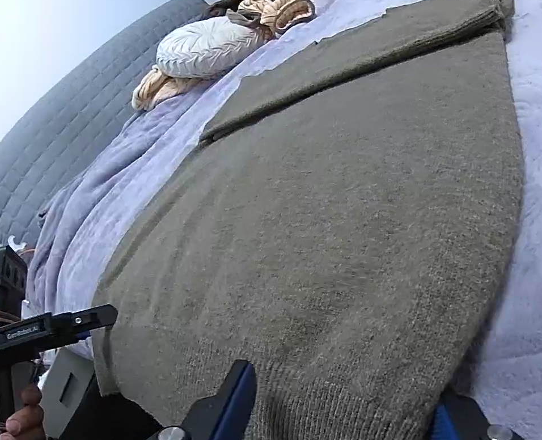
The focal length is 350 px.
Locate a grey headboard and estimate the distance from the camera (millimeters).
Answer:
(76, 118), 1248 millimeters

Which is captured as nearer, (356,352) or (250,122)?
(356,352)

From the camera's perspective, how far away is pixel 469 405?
0.234ft

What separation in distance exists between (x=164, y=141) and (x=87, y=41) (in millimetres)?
1244

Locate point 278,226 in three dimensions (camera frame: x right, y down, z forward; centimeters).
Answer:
(0.4, 0.4, 19.0)

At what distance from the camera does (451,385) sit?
8.4 centimetres

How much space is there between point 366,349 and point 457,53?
227 mm

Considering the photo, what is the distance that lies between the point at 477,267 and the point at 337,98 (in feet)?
0.70

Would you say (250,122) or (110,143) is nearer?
(250,122)

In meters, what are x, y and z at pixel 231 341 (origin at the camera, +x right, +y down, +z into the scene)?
(-0.019, 0.054, 0.150)

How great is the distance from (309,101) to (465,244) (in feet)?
0.81

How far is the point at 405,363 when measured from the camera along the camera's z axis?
0.295ft

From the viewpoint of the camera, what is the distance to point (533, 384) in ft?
0.22

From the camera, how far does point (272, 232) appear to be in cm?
19.0

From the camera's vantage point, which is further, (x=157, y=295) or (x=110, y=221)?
(x=110, y=221)

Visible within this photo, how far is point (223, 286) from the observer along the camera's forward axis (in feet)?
0.61

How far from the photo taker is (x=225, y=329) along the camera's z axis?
15.8 centimetres

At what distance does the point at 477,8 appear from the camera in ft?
0.73
